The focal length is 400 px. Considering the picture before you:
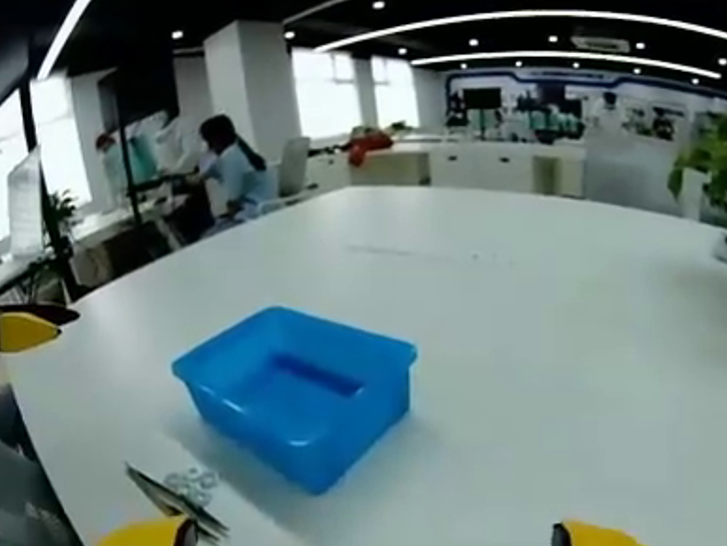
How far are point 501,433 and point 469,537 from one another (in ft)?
0.294

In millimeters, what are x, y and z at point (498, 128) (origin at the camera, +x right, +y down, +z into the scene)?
(1818, -2038, 5029)

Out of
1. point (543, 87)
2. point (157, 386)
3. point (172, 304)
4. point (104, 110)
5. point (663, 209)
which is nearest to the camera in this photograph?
point (157, 386)

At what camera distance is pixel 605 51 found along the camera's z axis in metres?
4.106

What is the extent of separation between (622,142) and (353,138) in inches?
91.89

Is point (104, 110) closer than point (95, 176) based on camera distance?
Yes

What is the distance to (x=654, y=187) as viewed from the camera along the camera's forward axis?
1.305 metres

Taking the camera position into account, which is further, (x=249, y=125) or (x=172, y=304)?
(x=249, y=125)

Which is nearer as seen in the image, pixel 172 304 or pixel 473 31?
pixel 172 304

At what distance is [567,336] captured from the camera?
0.360m

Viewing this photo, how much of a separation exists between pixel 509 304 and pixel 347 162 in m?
2.918

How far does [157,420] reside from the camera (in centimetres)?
30.4

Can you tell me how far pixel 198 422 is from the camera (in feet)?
0.981

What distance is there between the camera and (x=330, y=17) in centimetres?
418.7

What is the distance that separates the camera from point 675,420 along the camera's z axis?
0.739 feet

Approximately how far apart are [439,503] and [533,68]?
6089mm

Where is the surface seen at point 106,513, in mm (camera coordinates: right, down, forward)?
(-190, 164, 204)

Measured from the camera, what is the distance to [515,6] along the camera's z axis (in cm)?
373.0

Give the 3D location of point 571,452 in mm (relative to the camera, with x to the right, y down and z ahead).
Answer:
(143, 118, 224)

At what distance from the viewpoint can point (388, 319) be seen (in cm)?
43.4

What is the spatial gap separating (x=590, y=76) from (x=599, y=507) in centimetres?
585.2

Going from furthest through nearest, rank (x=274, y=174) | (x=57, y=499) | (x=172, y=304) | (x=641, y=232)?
(x=274, y=174)
(x=641, y=232)
(x=172, y=304)
(x=57, y=499)

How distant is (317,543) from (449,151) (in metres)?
2.767
